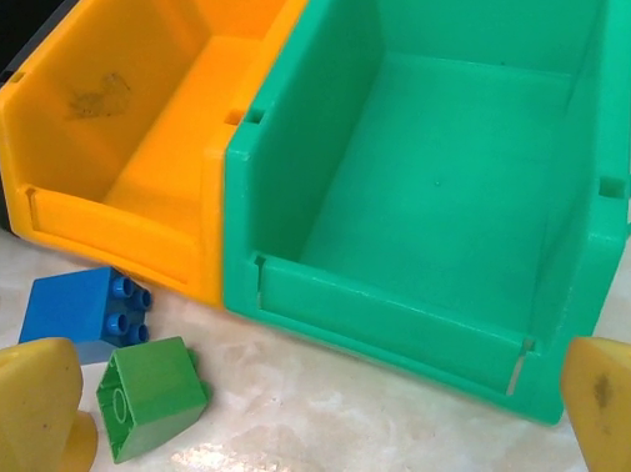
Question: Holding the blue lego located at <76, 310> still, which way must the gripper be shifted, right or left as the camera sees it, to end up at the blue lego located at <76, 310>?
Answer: Left

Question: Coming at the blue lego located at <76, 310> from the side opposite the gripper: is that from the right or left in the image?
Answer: Left

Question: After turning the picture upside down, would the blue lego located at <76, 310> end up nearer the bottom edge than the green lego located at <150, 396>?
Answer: Yes

